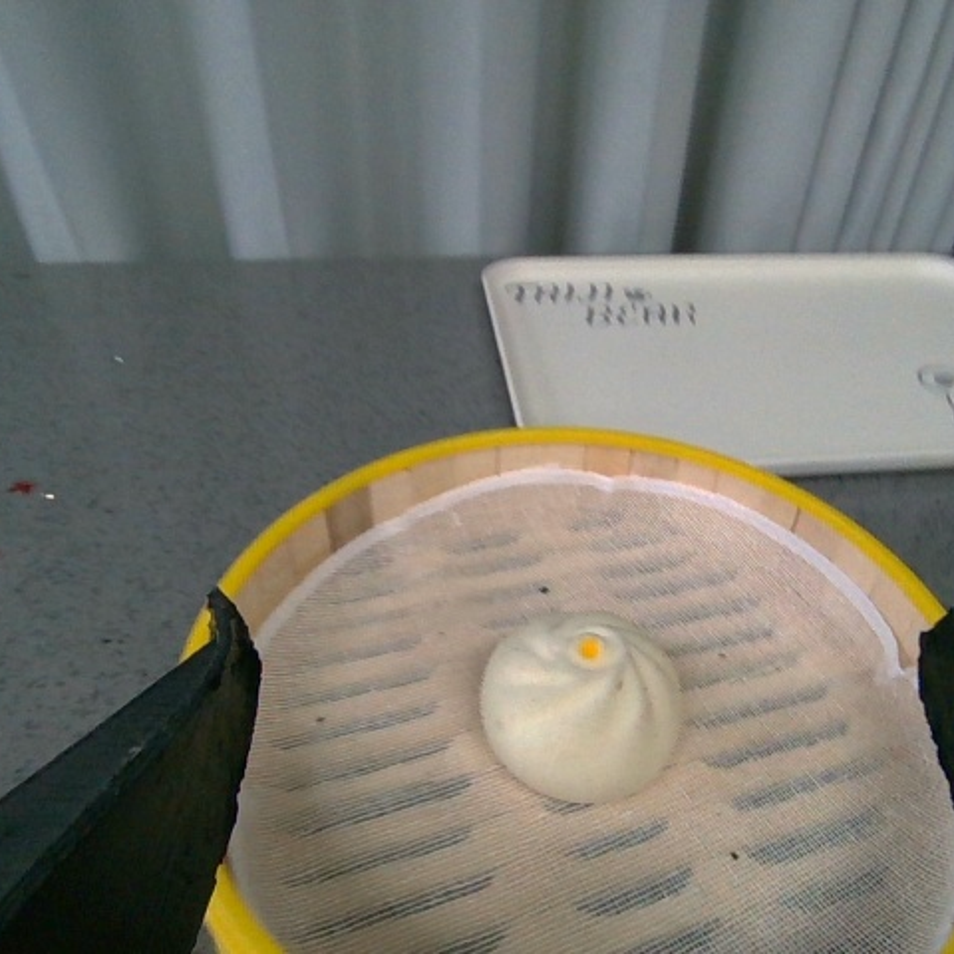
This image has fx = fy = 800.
The yellow-rimmed wooden steamer basket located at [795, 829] lies ahead of the gripper tips, along the gripper axis, by 6 cm.
Aligning the TCP with the yellow-rimmed wooden steamer basket requires a shift to the right.
Pointing the TCP at the yellow-rimmed wooden steamer basket means moving it in the image down.
